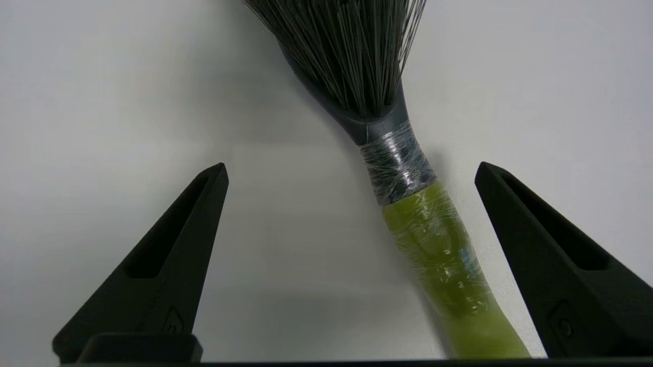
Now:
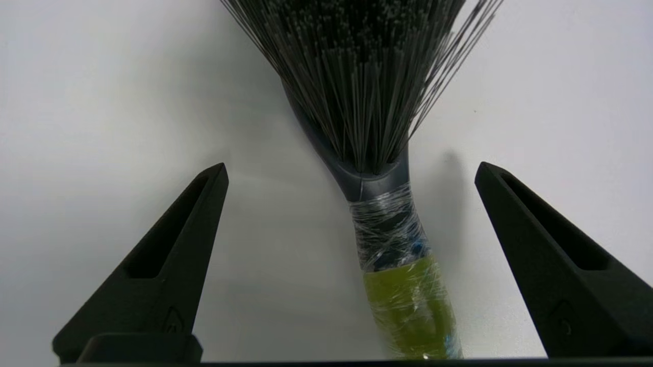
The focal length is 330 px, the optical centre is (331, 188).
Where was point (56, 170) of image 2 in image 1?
[104, 168]
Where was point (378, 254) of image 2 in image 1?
[391, 187]
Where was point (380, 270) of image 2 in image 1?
[395, 201]
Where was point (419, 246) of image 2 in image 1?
[427, 175]
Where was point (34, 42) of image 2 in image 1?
[66, 62]
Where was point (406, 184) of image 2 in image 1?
[406, 122]
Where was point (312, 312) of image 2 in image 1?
[343, 253]
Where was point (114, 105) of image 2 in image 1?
[142, 103]
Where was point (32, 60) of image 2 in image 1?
[67, 77]
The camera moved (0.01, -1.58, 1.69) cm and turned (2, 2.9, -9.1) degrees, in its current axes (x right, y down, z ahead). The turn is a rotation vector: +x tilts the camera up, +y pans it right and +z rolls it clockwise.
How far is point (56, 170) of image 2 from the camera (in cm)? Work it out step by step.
Match in image 1: (104, 168)
Lens distortion: small
With the camera's turn undone = (104, 168) rotated by (-2, -2.9, 9.1) degrees = (85, 141)
Disparity in x = 85 - 56 = 29 px
Pixels from centre = 85 - 331 = -246 px
Depth = (focal length · move right - pixels from centre · move ahead) / disparity = (330 · 0.01 - (-246) · 1.69) / 29 = (3.3 - (-415.74)) / 29 = 419.04 / 29 = 14.4 cm
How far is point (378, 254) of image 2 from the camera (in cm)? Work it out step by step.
Match in image 1: (391, 187)
Lens distortion: small
With the camera's turn undone = (391, 187) rotated by (-2, -2.9, 9.1) degrees = (373, 207)
Disparity in y = 207 - 254 = -47 px
Pixels from centre = 207 - 188 = 19 px
Depth = (focal length · move down - pixels from centre · move ahead) / disparity = (330 · (-1.58) - 19 · 1.69) / (-47) = (-521.4 - 32.11) / (-47) = -553.51 / (-47) = 11.8 cm
